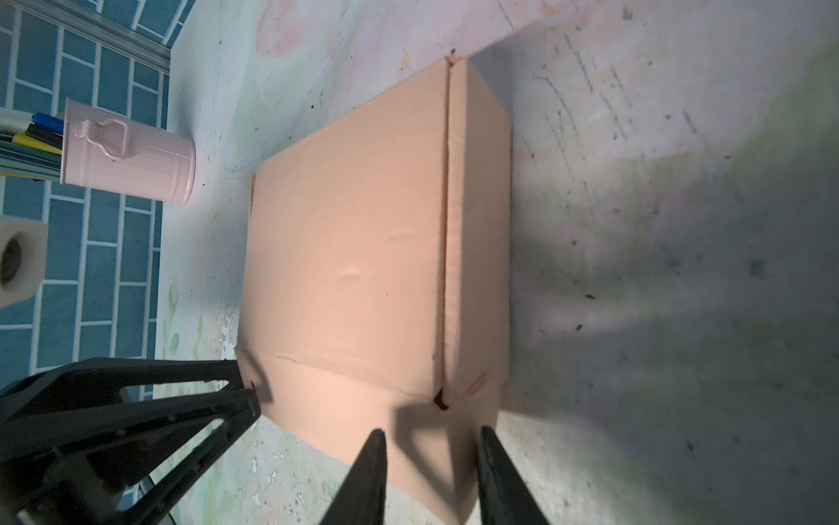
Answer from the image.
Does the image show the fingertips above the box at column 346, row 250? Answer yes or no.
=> no
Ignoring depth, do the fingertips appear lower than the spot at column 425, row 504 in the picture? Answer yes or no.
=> no
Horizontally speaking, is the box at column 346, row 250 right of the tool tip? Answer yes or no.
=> no
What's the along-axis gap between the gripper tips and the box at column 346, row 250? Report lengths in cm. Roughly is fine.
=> 4 cm
